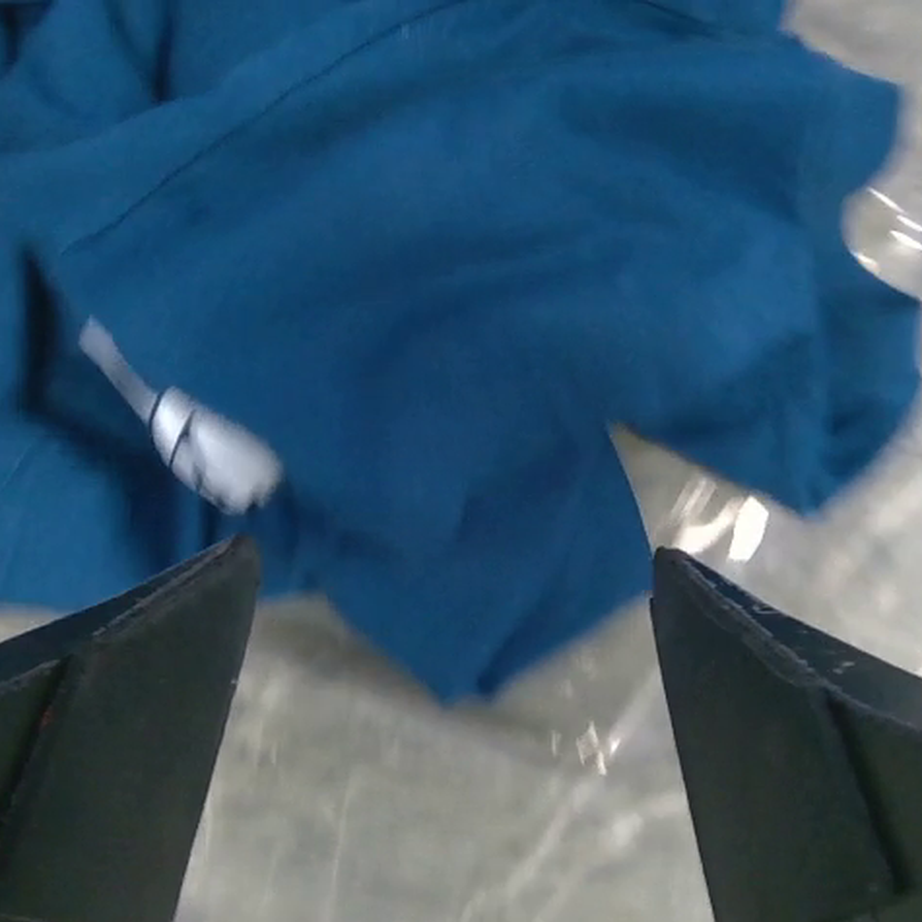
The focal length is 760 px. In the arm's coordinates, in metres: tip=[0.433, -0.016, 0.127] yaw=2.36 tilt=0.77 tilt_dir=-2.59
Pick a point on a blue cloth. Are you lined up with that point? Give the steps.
Blue cloth: at (435, 241)
Spot straight below the gripper: (411, 504)
Error right in the image: about 0.005 m
Error up in the image: about 0.069 m
Image right, in the arm's axes = (cos(yaw), sin(yaw)) = (cos(2.36), sin(2.36)) = (-0.710, 0.704)
Image up, in the arm's axes = (-sin(yaw), cos(yaw)) = (-0.704, -0.710)
Move = error right * image right + error up * image up = 0.005 * (-0.710, 0.704) + 0.069 * (-0.704, -0.710) = (-0.052, -0.045) m
Target = tip + move = (0.433, -0.016) + (-0.052, -0.045) = (0.381, -0.061) m
Distance to move = sqrt((-0.052)^2 + (-0.045)^2) = 0.069 m
Lined up (within 0.02 m)? 0.069 >= 0.02, so no
